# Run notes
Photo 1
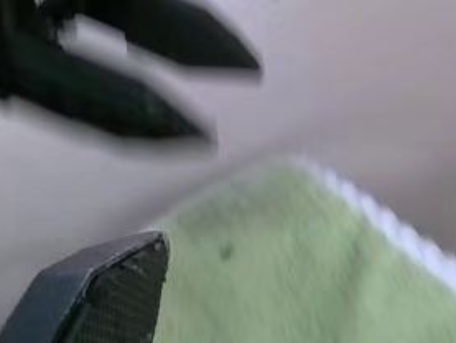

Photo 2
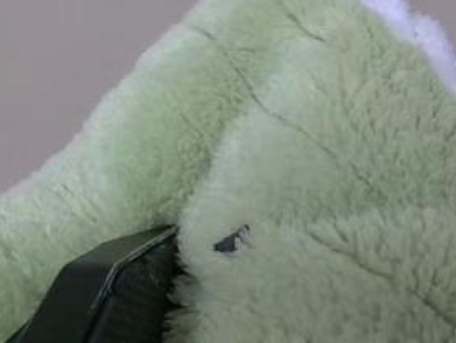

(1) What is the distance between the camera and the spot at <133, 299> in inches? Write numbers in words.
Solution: Three inches
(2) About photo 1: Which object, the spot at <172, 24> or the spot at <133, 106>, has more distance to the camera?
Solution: The spot at <172, 24>
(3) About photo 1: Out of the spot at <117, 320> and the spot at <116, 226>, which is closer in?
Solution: The spot at <117, 320>
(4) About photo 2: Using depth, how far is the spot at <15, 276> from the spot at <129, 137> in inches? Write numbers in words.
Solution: One inch
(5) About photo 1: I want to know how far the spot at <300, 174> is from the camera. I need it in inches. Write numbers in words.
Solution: Ten inches
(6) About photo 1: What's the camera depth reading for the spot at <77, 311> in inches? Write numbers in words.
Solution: Three inches
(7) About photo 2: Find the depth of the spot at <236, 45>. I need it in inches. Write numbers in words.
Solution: Four inches
